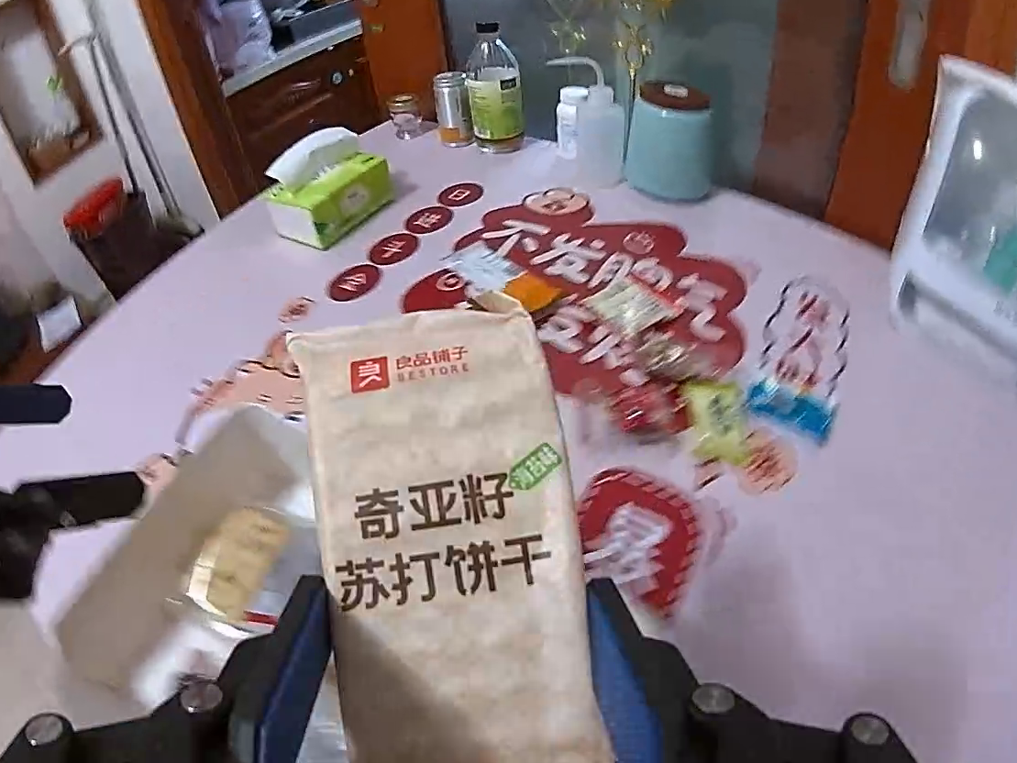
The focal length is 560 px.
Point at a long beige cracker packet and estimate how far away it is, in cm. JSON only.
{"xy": [446, 508], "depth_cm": 12.8}
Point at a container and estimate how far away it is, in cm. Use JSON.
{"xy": [451, 86], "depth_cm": 68.0}
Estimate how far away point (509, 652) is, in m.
0.120
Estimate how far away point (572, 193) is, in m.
0.638
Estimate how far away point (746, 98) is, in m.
0.553
